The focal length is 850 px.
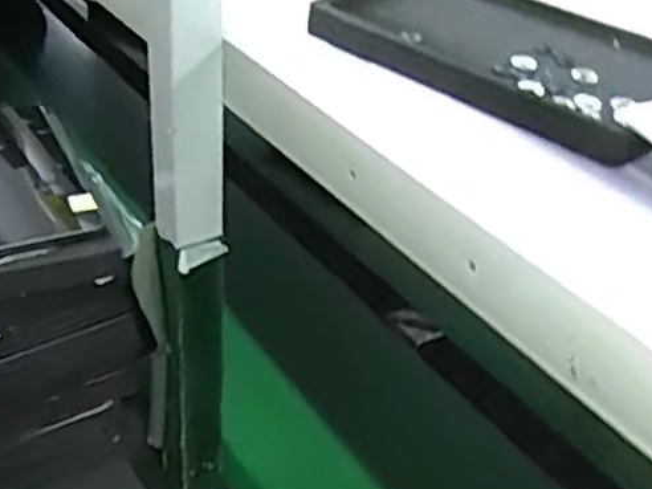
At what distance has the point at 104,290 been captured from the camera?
2.327ft

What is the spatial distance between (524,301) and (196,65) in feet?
0.97

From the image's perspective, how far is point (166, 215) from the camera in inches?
25.36

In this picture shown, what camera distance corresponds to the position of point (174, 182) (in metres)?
0.63

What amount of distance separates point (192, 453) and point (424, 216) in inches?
18.12

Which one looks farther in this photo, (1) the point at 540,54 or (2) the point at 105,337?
(2) the point at 105,337

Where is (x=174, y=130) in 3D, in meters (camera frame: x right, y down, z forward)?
(-0.110, -0.082, 0.609)

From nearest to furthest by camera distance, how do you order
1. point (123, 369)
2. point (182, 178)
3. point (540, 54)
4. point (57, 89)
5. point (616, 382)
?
point (616, 382) < point (540, 54) < point (182, 178) < point (123, 369) < point (57, 89)

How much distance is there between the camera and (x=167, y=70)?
577mm

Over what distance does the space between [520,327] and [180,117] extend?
30.8 centimetres

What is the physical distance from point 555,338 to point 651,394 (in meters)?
0.05

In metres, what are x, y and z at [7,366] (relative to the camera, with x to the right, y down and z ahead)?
(-0.267, 0.102, 0.702)

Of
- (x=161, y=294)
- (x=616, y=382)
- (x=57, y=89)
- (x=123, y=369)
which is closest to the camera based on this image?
(x=616, y=382)

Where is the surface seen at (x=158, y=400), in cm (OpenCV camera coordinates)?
(-15.3, 14.3, 77.5)

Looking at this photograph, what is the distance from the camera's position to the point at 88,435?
817 mm

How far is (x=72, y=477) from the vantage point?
0.79m

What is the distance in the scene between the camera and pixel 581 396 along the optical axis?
383mm

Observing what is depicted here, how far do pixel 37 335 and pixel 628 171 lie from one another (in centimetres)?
48.3

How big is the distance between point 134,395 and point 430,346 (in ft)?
1.38

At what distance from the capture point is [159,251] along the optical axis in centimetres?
69.6

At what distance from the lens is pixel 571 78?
1.782 ft

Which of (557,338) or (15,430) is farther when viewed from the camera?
(15,430)
